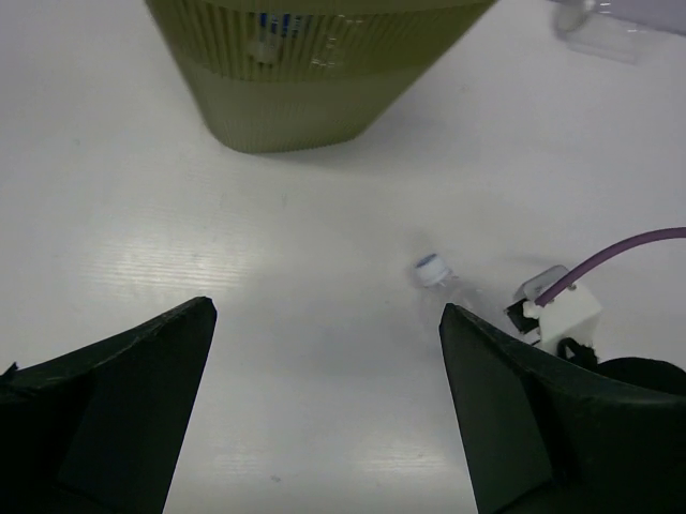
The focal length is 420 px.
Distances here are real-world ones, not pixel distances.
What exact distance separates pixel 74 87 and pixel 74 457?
0.463 meters

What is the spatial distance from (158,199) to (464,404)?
399 millimetres

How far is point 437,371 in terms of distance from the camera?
488 mm

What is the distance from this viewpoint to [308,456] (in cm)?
45.1

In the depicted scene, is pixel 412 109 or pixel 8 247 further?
pixel 412 109

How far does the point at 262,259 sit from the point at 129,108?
20.7 cm

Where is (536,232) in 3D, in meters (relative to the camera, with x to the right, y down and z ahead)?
(0.242, -0.035, 0.525)

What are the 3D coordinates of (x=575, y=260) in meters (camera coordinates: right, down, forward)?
(0.297, 0.000, 0.535)

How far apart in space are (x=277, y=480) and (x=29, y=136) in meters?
0.429

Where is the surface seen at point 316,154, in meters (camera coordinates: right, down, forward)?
(-0.029, -0.119, 0.471)

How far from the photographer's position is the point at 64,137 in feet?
1.367

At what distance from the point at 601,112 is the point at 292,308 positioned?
48.2 centimetres

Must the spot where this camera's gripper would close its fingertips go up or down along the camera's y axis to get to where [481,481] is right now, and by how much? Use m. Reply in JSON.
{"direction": "down", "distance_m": 0.039}

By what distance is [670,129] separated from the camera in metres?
0.578

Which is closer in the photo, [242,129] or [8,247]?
[242,129]

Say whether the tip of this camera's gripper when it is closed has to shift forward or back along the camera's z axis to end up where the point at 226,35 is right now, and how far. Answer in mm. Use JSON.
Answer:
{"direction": "forward", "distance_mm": 64}

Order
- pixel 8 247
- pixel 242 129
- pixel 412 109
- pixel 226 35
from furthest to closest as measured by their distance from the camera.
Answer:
pixel 412 109
pixel 8 247
pixel 242 129
pixel 226 35

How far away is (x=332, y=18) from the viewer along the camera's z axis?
0.200 meters

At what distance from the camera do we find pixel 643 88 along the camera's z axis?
1.877 feet

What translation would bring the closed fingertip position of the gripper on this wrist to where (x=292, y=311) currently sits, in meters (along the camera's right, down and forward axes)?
(-0.049, 0.038, 0.306)

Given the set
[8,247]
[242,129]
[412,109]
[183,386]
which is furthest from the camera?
[412,109]

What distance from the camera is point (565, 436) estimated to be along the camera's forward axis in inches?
2.61

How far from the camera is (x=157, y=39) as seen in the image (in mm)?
441

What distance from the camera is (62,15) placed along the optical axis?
0.423 metres

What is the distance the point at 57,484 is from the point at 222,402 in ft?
1.271

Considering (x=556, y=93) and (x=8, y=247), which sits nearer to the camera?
(x=8, y=247)

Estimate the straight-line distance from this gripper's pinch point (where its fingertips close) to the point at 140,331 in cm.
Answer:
6.2
